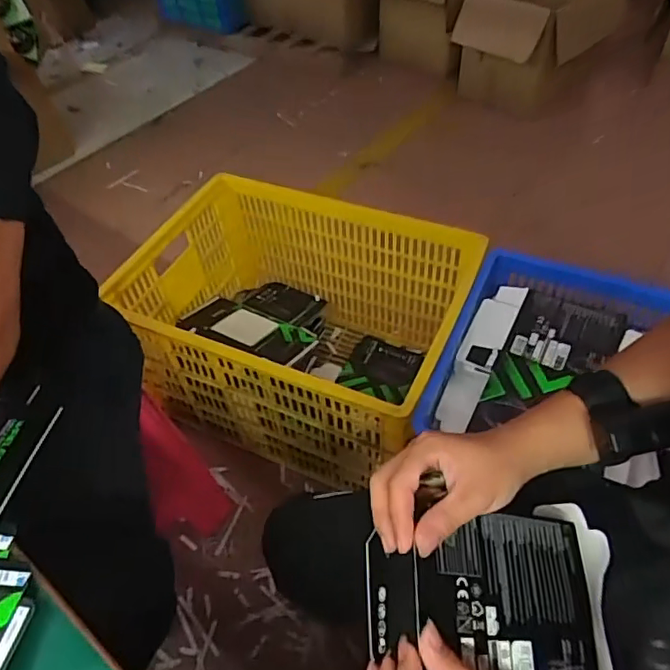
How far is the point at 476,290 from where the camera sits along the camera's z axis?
110.8cm

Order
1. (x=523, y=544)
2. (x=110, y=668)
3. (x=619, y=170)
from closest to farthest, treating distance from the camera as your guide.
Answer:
1. (x=110, y=668)
2. (x=523, y=544)
3. (x=619, y=170)

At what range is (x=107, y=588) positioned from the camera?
65.5cm

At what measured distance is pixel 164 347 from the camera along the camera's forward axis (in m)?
1.108

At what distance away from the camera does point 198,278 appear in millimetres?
1441

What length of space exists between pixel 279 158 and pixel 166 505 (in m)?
1.783

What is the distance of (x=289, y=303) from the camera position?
1.498 m

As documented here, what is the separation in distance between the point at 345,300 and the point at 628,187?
145.3cm

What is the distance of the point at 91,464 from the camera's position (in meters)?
0.665

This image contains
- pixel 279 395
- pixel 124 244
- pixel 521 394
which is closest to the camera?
pixel 521 394

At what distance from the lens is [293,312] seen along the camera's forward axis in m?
1.456

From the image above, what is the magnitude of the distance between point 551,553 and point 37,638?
1.325ft

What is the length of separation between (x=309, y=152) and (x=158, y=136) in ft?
2.157

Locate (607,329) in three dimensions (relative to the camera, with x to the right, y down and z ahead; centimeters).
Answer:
(50.7, -1.1, 101.2)

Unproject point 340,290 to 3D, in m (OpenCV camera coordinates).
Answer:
(0.014, -0.122, 1.486)

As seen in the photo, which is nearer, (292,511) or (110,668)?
(110,668)

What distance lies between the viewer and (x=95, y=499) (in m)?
0.667

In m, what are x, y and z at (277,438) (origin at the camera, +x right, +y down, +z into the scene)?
(-0.127, 0.227, 1.197)

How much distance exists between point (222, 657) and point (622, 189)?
7.138 ft

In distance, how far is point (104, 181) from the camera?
220.9 cm

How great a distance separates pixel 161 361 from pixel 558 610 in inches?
37.37

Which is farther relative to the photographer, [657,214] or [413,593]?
[657,214]

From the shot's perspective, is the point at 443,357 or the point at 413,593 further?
the point at 443,357
